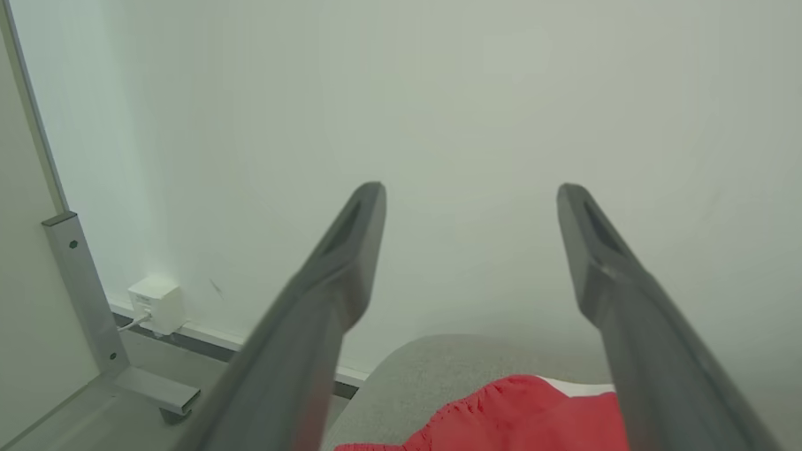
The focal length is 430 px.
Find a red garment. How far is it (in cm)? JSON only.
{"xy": [499, 430], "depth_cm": 30.0}
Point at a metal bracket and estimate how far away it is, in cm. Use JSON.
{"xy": [89, 297], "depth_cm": 65.6}
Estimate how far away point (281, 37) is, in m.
0.595
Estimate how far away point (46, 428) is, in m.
0.644
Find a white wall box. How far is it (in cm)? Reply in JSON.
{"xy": [156, 302], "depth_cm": 78.2}
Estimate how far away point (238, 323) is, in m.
0.795
